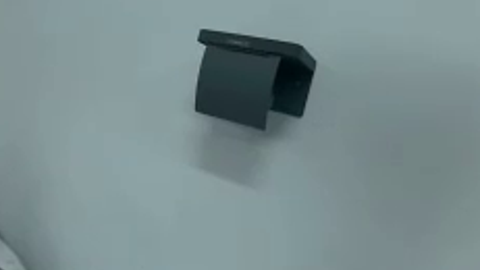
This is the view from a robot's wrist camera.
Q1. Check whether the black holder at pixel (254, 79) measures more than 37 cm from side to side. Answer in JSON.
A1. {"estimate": false}

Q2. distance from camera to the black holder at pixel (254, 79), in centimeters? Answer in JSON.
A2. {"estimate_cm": 44.4}

